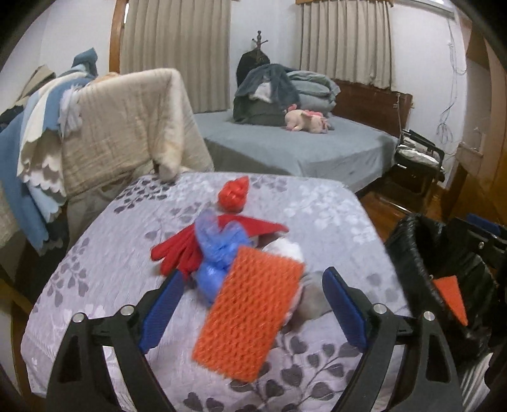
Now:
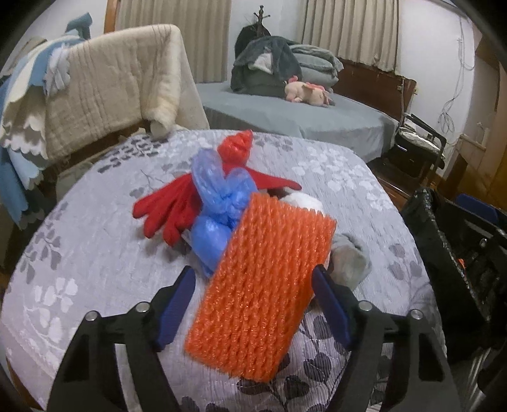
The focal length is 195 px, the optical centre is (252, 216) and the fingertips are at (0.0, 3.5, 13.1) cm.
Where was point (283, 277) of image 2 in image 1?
[261, 307]
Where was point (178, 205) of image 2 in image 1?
[187, 252]
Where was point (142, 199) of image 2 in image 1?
[157, 245]
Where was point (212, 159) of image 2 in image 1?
[210, 219]
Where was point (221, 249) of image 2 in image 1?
[218, 287]
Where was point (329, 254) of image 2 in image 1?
[300, 289]
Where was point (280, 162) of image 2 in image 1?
[273, 204]
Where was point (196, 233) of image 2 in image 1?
[201, 275]
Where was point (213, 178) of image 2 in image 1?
[211, 235]
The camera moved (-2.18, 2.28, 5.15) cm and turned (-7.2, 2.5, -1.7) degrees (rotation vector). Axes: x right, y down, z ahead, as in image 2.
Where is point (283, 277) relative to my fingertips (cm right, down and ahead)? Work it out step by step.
Match in image 1: (261, 307)
Lens distortion: small
With the camera's turn undone = (261, 307) rotated by (7.2, -2.5, 1.7) degrees = (250, 279)
Parallax in x = 250 - 283 = -33 px
Pixels from centre = 250 - 252 = -2 px
Depth = (focal length * move right - pixels from centre * move ahead) / parallax = (195 * (-2.18) - (-2) * 5.15) / (-33) = (-425.1 - (-10.3)) / (-33) = -414.8 / (-33) = 12.6 cm
Right of the camera ≈ 2.1 cm
Down from the camera ≈ 4.1 cm
From the fingertips = (right, down, depth) - fingertips = (2.1, 4.1, 12.6) - (0.0, 3.5, 13.1) = (2.1, 0.6, -0.5) cm
If I closed now, would that point be between the fingertips? maybe
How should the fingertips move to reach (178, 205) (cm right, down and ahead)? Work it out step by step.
Match in image 1: (187, 252)
Lens distortion: too large to triangulate
Estimated depth ≈ 15.6 cm
Right of the camera ≈ -6.3 cm
Down from the camera ≈ -0.9 cm
From the fingertips = (right, down, depth) - fingertips = (-6.3, -0.9, 15.6) - (0.0, 3.5, 13.1) = (-6.3, -4.4, 2.5) cm
If I closed now, would that point be between the fingertips? no
